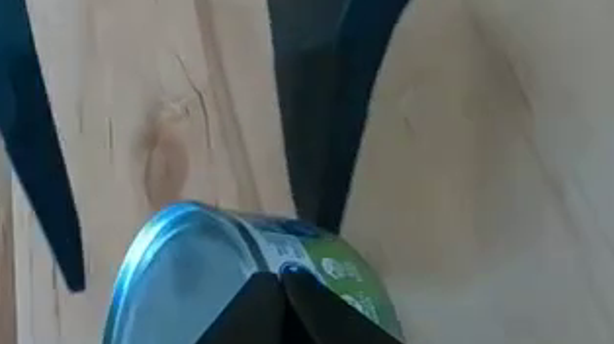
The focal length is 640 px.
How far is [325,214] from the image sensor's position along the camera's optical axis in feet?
0.501

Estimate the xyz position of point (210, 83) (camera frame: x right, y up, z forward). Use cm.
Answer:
(-3.5, 3.2, 22.5)

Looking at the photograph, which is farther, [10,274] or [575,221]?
[10,274]

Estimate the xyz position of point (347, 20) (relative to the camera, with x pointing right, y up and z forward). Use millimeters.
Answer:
(8, 34, 144)

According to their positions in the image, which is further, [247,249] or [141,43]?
[141,43]

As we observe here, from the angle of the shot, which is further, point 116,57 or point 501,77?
point 116,57

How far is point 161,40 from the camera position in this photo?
239 mm

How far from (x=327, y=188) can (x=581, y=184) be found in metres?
0.072

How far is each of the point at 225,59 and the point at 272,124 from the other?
34 millimetres

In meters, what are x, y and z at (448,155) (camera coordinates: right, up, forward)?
(0.040, 0.005, 0.190)

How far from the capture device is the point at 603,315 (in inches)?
6.44

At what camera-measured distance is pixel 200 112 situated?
0.726 ft

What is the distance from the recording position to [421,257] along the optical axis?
181 millimetres

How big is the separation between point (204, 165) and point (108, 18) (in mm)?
86

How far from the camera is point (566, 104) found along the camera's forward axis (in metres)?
0.187

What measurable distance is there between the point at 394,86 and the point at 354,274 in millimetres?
88

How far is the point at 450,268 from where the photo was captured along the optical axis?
0.583 feet

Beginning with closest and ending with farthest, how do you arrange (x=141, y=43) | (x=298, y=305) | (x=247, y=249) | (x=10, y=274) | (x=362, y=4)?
(x=298, y=305)
(x=247, y=249)
(x=362, y=4)
(x=10, y=274)
(x=141, y=43)

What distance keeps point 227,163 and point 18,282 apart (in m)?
0.088

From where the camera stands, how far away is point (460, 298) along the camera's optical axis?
17.4 cm

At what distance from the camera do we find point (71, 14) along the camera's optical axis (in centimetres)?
26.0

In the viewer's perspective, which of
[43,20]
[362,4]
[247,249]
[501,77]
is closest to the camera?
[247,249]

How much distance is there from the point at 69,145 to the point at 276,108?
0.083m
